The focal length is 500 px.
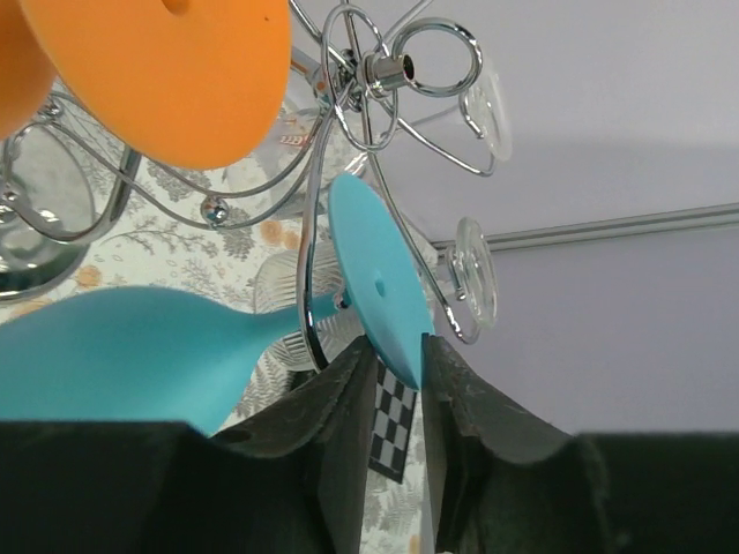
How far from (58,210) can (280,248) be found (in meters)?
0.276

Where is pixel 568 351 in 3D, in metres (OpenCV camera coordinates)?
(0.373, 0.139, 0.902)

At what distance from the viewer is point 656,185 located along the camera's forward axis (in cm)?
79.2

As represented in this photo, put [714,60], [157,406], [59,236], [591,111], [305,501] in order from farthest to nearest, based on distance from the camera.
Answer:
[591,111], [714,60], [59,236], [157,406], [305,501]

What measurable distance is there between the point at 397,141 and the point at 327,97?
1.919ft

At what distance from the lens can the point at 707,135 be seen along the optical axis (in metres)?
0.670

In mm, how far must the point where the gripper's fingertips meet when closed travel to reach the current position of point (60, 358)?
107

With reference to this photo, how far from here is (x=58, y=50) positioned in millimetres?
91

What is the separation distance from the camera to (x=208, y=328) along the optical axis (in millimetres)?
176

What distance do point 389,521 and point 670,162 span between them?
0.722 m

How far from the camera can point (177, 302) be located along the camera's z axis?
0.181 m

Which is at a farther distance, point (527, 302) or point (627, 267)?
point (527, 302)

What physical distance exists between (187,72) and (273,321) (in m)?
0.092

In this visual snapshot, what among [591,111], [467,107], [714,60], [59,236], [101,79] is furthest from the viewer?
[591,111]

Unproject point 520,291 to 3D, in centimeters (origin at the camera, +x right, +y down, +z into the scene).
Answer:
(30.7, 2.9, 99.0)

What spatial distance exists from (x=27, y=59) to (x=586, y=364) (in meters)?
0.911

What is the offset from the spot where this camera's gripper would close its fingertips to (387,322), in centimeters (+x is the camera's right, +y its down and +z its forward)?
(-0.1, -0.6, 1.0)

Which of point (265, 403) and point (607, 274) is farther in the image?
point (607, 274)

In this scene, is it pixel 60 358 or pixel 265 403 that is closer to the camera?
pixel 60 358

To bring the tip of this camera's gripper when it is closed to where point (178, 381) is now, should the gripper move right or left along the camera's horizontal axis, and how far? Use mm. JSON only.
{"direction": "left", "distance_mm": 69}

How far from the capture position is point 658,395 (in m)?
0.801

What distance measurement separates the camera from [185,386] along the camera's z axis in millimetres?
164

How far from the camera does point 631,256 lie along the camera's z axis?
2.950 ft

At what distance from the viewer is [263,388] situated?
0.592 meters

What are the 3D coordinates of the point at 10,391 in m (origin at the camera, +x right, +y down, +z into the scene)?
(-0.114, 0.037, 0.163)

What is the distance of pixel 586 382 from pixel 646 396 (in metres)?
0.100

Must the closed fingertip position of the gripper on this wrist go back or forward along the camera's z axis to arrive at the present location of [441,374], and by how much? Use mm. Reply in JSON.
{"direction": "back", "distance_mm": 42}
